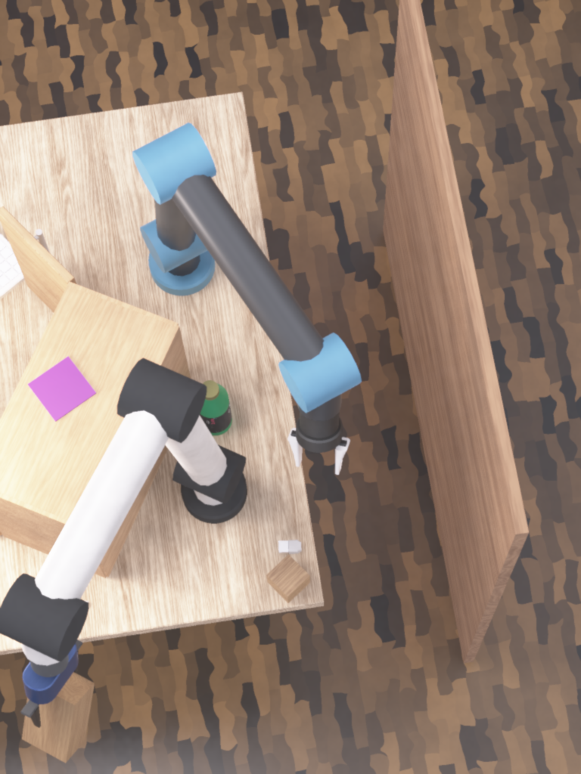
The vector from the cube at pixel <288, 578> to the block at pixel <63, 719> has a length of 0.52 meters.
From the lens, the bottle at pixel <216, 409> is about 2.75 meters away.
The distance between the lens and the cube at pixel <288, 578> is 2.72 meters.
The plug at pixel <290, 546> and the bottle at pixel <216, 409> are 0.26 meters apart.
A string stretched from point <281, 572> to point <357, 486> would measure 0.85 meters.
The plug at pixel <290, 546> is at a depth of 2.77 meters.
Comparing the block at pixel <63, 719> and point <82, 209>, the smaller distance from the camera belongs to the block at pixel <63, 719>.
